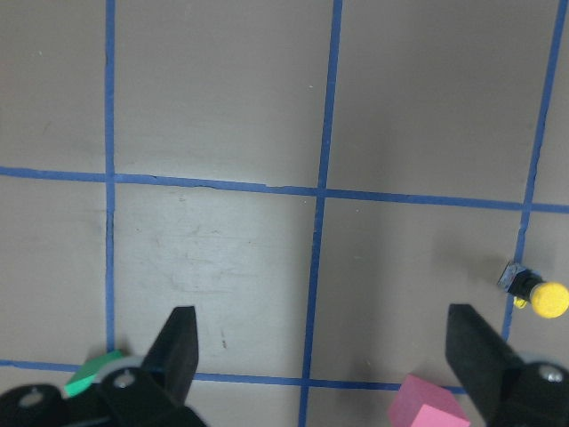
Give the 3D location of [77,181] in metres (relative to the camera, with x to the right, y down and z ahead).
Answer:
(-0.242, -0.036, 0.470)

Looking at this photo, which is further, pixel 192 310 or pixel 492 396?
pixel 192 310

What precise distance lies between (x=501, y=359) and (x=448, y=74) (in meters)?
0.412

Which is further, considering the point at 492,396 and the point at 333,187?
the point at 333,187

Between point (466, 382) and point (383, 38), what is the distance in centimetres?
40.2

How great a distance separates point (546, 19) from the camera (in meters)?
0.446

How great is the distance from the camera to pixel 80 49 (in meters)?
0.445

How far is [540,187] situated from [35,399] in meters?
0.522

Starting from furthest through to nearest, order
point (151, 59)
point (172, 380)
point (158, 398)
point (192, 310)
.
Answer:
point (151, 59), point (192, 310), point (172, 380), point (158, 398)

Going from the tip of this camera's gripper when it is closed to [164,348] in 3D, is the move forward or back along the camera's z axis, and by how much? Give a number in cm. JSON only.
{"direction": "back", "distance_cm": 4.5}

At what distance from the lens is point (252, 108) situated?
459 millimetres

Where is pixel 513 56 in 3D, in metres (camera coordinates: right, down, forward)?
(0.242, -0.170, 0.452)

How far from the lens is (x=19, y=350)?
50.5cm

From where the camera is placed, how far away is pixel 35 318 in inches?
19.60

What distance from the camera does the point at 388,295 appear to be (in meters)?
0.499

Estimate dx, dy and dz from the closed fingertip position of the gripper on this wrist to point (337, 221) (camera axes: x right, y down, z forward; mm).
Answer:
(42, -28, 323)

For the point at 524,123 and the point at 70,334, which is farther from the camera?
the point at 70,334

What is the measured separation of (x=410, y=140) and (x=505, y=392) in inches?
15.44

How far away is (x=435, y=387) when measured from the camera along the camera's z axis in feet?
1.677

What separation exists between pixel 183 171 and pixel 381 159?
22.4cm

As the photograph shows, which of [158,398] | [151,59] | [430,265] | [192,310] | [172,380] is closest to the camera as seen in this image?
[158,398]

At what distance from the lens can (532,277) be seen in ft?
1.500

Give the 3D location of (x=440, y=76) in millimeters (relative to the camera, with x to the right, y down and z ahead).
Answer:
(163, -149, 455)

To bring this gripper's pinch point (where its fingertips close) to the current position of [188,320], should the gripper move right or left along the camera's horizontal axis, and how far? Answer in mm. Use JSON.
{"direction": "left", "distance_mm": 44}

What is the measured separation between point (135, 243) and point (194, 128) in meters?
0.150

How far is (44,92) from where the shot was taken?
452mm

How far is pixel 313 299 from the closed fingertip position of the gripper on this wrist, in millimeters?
346
